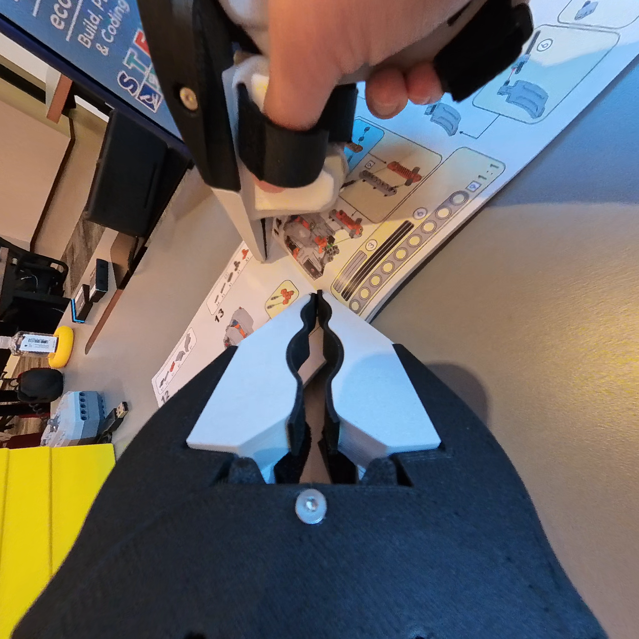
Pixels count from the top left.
Depth-wise, of the surface at (x=567, y=387) and the surface at (x=151, y=420), the nearer is the surface at (x=151, y=420).
In this image, the depth of the surface at (x=581, y=197) is roughly 97 mm.
The camera is separated from the surface at (x=345, y=397) by 76 mm.
The distance between the lens and the surface at (x=632, y=248) is 87 mm.
